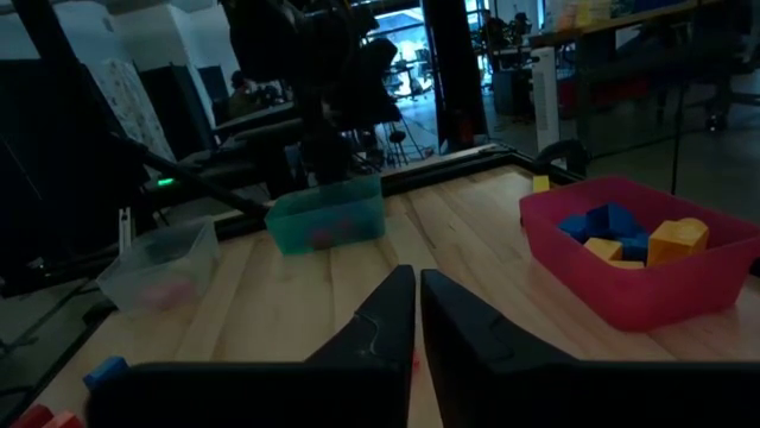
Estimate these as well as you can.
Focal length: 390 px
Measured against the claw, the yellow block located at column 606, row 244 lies right.
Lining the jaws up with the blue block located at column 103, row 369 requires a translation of 11.4 inches left and 8.7 inches down.
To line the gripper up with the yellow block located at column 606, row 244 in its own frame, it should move 8.4 inches right and 4.2 inches down.
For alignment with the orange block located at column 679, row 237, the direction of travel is right.
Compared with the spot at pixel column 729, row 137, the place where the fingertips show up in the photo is lower.
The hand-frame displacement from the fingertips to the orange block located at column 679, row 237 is 9.1 inches right, 2.8 inches down and 7.6 inches forward.
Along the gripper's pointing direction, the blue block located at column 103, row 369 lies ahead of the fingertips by 8.2 inches.
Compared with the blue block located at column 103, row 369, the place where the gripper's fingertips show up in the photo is higher.
